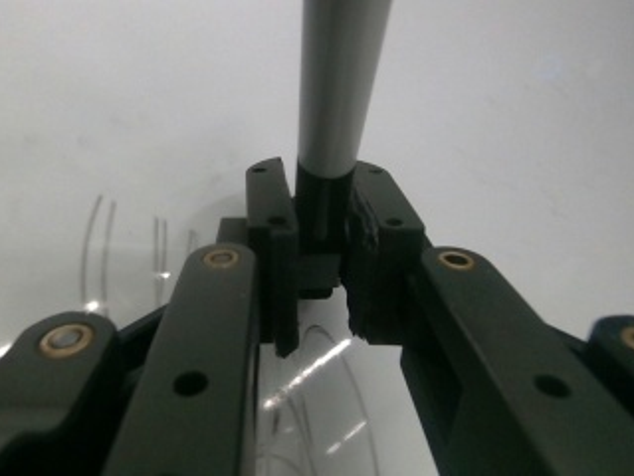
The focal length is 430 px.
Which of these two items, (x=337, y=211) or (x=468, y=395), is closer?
(x=468, y=395)

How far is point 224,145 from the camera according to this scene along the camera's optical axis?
112mm

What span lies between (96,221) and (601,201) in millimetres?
205

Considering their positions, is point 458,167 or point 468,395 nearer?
point 468,395

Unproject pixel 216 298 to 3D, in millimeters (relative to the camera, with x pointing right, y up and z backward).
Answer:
(-16, -10, -67)

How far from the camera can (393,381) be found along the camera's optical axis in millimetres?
119

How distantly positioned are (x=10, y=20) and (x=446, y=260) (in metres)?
0.11

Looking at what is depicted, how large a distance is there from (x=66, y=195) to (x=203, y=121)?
0.04 metres

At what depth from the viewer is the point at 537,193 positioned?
177 millimetres

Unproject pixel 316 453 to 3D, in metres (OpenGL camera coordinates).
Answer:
(0.000, -0.051, -0.102)

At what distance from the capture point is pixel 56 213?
8.8 cm

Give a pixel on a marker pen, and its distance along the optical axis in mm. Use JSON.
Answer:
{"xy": [339, 94], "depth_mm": 75}

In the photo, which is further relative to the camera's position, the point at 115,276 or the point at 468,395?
the point at 115,276

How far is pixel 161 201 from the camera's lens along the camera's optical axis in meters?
0.10

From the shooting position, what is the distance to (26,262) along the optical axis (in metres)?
0.08

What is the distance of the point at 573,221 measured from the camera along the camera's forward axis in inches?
7.23

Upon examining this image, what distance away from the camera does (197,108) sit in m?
0.11

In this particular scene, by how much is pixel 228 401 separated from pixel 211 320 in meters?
0.01
